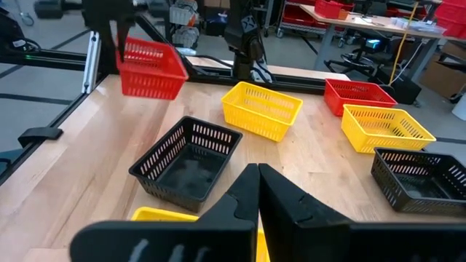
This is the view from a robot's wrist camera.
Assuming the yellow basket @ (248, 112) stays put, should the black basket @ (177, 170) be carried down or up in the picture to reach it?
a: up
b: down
a
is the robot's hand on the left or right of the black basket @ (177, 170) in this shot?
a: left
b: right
b
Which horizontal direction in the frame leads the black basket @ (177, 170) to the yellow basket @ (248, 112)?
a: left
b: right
b
